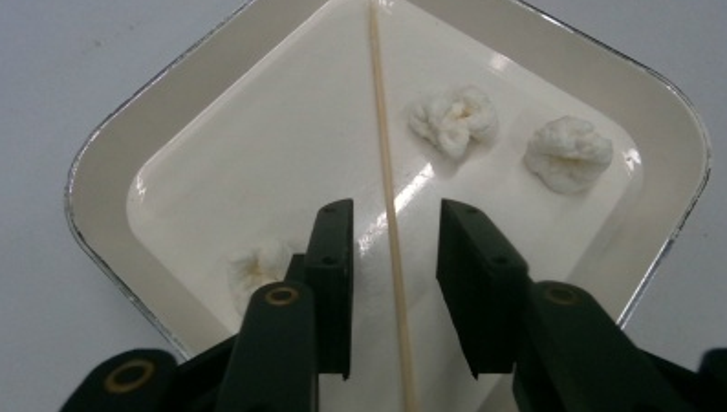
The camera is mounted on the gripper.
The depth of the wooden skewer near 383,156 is 0.135 m.
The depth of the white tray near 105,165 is 0.123 m.
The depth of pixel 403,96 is 0.144 m.
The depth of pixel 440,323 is 0.115 m.
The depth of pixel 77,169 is 0.116 m.
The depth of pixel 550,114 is 0.140 m.
